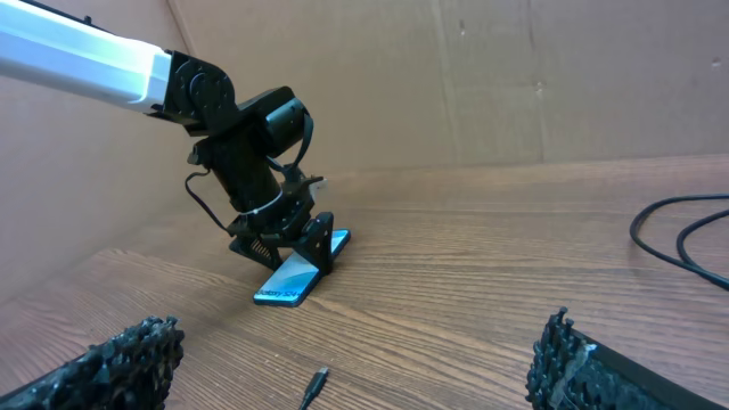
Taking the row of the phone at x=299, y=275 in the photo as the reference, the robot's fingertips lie below it.
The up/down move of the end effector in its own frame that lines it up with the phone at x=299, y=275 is 21.3 centimetres down.
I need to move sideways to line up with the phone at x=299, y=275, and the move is 8.4 centimetres to the left.
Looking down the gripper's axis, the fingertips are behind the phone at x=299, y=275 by 32.6 centimetres.
